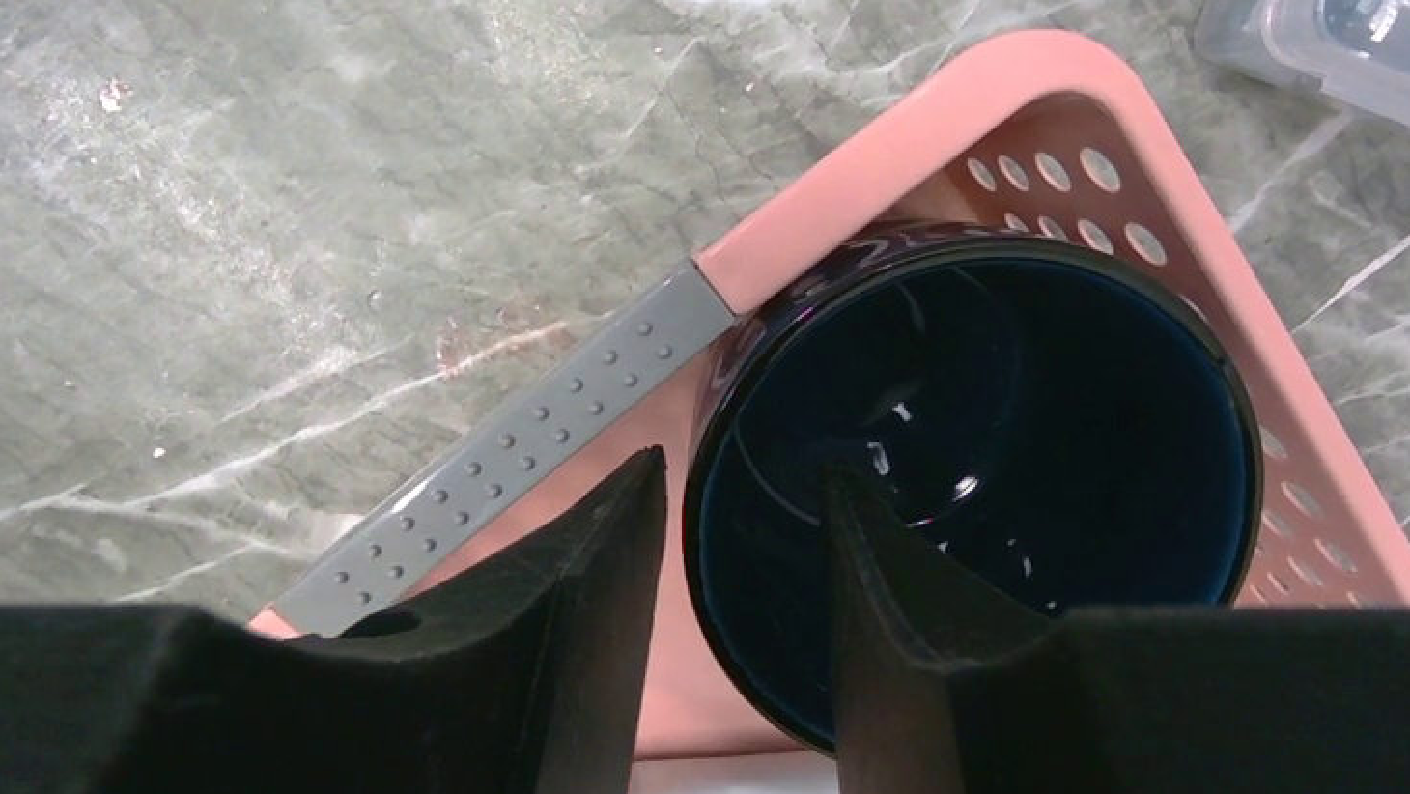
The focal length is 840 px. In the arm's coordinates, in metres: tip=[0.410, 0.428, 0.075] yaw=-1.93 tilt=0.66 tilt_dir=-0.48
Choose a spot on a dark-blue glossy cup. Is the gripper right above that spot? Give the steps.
Dark-blue glossy cup: pixel (974, 360)
Spot straight below the gripper: (738, 470)
Error right in the picture: about 0.056 m
Error up in the picture: about 0.009 m
Picture right, in the arm's axes = (cos(yaw), sin(yaw)) = (cos(-1.93), sin(-1.93)) = (-0.352, -0.936)
Picture up, in the arm's axes = (-sin(yaw), cos(yaw)) = (0.936, -0.352)
Move = error right * picture right + error up * picture up = 0.056 * (-0.352, -0.936) + 0.009 * (0.936, -0.352) = (-0.011, -0.056) m
Target = tip + move = (0.410, 0.428) + (-0.011, -0.056) = (0.399, 0.372) m
Length of the move = sqrt((-0.011)^2 + (-0.056)^2) = 0.057 m
Lined up (within 0.02 m)? 0.057 >= 0.02, so no
